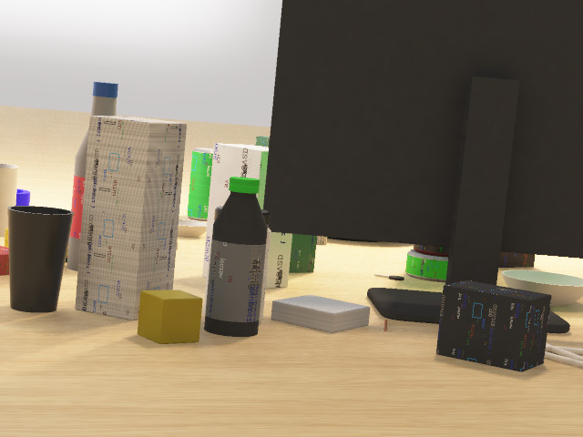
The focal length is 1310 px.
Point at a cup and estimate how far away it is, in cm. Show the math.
Position in the image: (36, 256)
Edges: (9, 259), (65, 259)
Apparent size = 65 - 9 = 56 px
Physical size: about 5.5 cm
Depth = focal length * physical size / apparent size = 1310 * 5.5 / 56 = 128.7 cm
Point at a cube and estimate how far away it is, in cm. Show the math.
Position in the image: (169, 316)
Edges: (138, 314), (200, 319)
Apparent size = sqrt((200 - 138)^2 + (319 - 314)^2) = 62 px
Physical size: about 6.0 cm
Depth = focal length * physical size / apparent size = 1310 * 6.0 / 62 = 126.8 cm
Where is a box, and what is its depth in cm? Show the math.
Position in the image: (320, 313)
Edges: (272, 304), (368, 323)
Apparent size = sqrt((368 - 272)^2 + (323 - 304)^2) = 98 px
Physical size: about 10.7 cm
Depth = focal length * physical size / apparent size = 1310 * 10.7 / 98 = 143.0 cm
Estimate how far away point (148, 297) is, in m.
1.242
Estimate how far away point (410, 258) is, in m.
1.811
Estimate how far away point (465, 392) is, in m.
1.146
